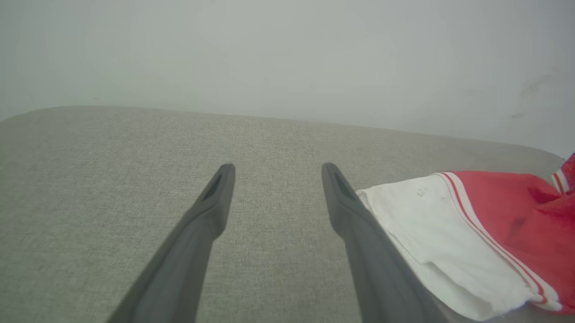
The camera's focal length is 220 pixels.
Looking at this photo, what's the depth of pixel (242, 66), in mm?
474 millimeters, roughly.
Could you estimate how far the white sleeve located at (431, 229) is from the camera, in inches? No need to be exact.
Its depth is about 8 inches.
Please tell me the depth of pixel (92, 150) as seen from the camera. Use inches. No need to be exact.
I'd estimate 9 inches.
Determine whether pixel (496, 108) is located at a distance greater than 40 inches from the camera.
No.
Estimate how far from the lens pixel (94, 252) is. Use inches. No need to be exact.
It's 6 inches away.
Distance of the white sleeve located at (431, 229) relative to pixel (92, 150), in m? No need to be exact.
About 0.36 meters.
